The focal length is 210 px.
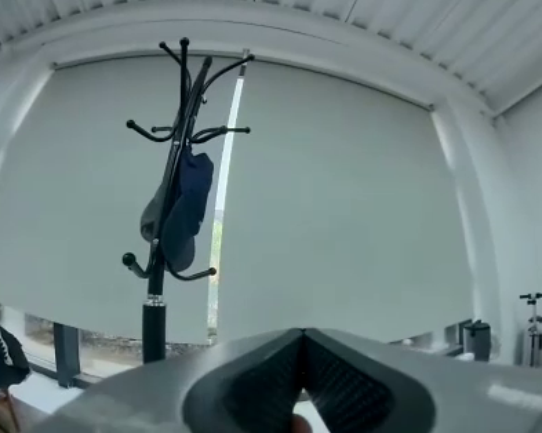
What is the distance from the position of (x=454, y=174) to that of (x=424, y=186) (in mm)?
463

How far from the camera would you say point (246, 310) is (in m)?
0.86

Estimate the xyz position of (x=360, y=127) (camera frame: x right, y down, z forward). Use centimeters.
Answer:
(60.0, -61.7, 127.5)

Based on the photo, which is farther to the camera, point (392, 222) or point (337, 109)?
point (337, 109)

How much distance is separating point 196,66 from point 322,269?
1540 mm

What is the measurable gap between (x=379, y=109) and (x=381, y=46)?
1.738 ft

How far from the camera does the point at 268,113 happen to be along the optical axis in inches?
46.85

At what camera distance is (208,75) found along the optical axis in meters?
1.24

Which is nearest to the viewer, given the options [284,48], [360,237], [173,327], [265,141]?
[173,327]

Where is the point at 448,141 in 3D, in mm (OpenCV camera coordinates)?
(1507, -670, 1356)

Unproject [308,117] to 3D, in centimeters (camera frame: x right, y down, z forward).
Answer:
(22.5, -62.6, 122.6)

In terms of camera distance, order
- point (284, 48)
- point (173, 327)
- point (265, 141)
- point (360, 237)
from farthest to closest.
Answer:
point (284, 48)
point (265, 141)
point (360, 237)
point (173, 327)

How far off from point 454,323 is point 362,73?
196.6 centimetres

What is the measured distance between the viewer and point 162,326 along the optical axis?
382 mm

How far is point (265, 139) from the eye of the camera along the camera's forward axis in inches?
44.47

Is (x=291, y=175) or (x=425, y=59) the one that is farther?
(x=425, y=59)

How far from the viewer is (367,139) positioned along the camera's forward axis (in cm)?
125.1

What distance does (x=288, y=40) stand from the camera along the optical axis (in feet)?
4.09

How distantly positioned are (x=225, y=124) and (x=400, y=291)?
1.36 meters

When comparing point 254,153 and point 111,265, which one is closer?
point 111,265

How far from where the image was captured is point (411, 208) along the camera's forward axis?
114.4cm

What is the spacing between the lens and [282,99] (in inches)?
48.95

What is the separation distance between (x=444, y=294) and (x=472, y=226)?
23.49 inches
